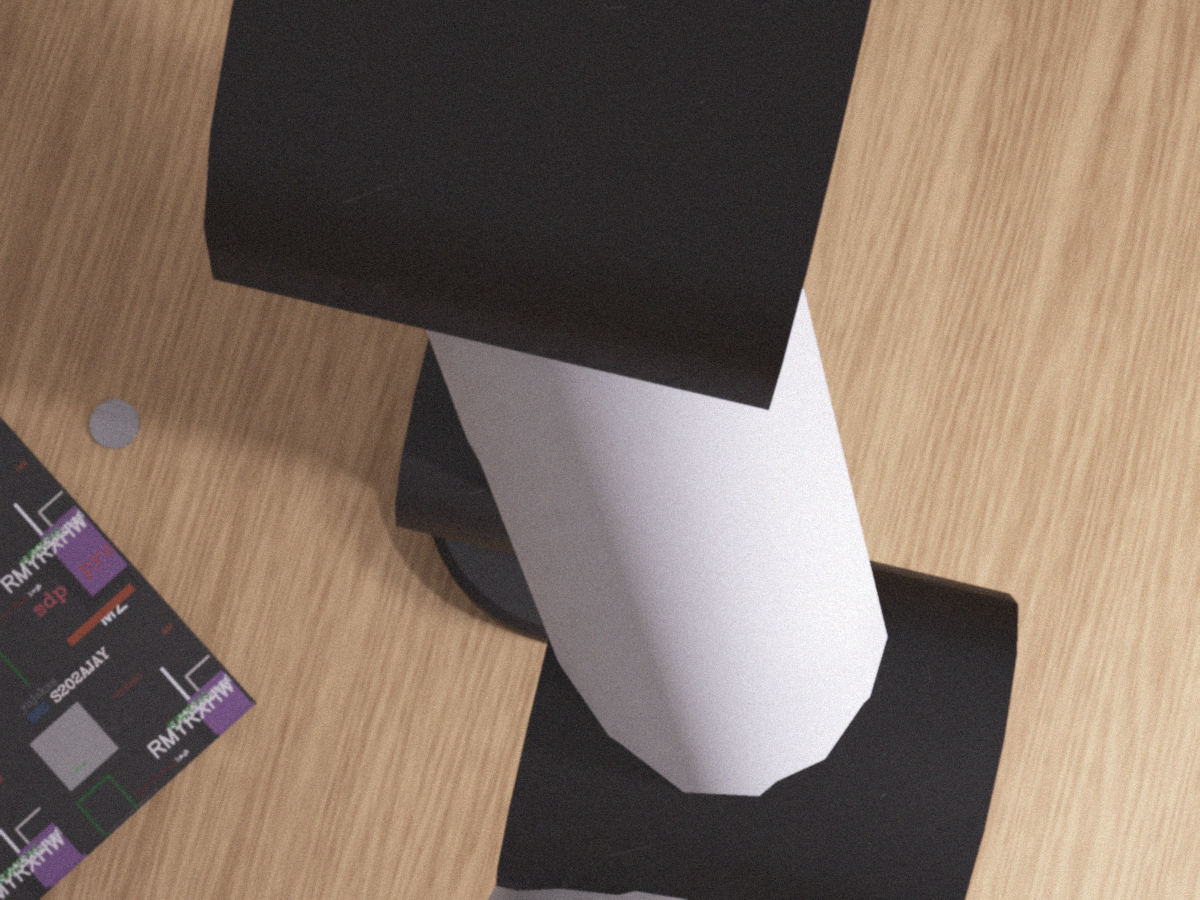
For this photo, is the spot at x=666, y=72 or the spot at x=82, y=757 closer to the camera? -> the spot at x=666, y=72
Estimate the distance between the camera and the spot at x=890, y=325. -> 103.9 cm
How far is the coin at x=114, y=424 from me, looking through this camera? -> 103.2 cm
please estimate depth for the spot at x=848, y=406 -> 103.4 cm
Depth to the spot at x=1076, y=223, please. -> 104.4 cm
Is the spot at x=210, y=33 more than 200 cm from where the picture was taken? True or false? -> false
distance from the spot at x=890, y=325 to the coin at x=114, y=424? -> 29.1 cm
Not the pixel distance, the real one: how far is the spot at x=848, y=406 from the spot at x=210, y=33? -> 27.9 cm
